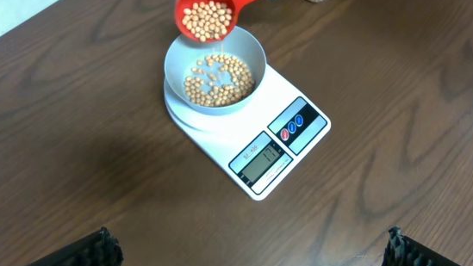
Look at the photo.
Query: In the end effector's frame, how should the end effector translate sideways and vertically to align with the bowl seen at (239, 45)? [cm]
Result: 1.9 to the left and 3.7 up
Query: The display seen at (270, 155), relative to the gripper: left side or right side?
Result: right
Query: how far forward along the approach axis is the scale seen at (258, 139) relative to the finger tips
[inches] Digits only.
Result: 10.5
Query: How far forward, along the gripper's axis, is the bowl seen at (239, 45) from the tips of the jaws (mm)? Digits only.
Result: 315
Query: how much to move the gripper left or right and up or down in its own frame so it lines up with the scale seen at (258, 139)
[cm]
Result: 0.5 to the right and 7.5 down
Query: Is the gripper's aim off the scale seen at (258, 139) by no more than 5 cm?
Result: no
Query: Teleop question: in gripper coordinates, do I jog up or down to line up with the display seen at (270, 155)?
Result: down
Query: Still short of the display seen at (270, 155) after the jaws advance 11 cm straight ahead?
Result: yes
